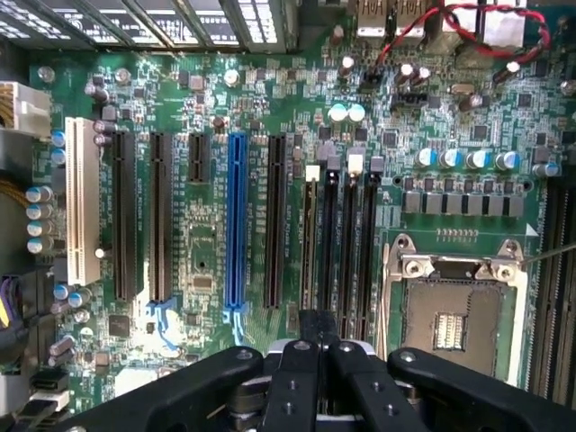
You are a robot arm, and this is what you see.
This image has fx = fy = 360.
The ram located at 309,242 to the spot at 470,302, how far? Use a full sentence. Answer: From the ram located at 309,242 to the spot at 470,302 it is 3.6in.
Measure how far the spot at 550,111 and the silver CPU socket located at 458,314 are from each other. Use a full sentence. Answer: The spot at 550,111 and the silver CPU socket located at 458,314 are 4.5in apart.
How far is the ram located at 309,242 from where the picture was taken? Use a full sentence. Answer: The estimated depth of the ram located at 309,242 from the camera is 7.3in.
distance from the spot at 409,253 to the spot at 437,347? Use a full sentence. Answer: Taking depth into account, the spot at 409,253 and the spot at 437,347 are 2.1in apart.
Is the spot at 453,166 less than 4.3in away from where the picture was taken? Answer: no
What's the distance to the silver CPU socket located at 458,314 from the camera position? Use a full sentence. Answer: Measured from the camera, the silver CPU socket located at 458,314 is 7.4in away.
